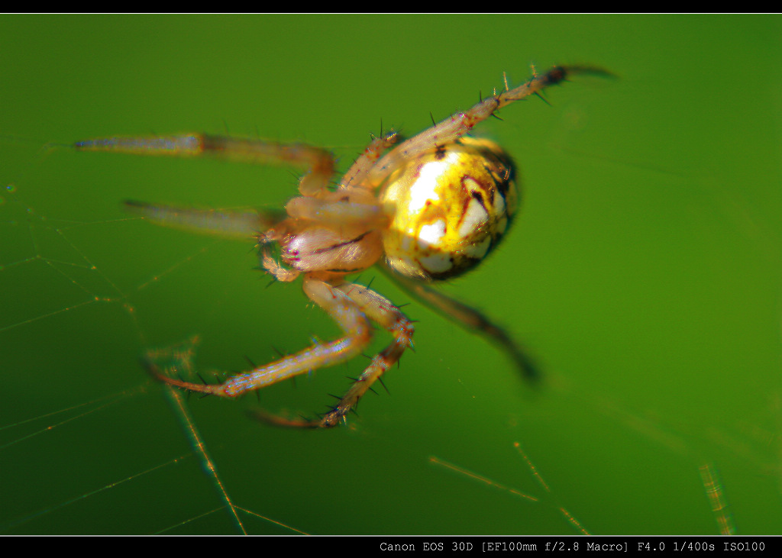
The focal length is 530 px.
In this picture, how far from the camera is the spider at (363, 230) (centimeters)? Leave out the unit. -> 1.8
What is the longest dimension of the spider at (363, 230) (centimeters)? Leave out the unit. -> 1.7
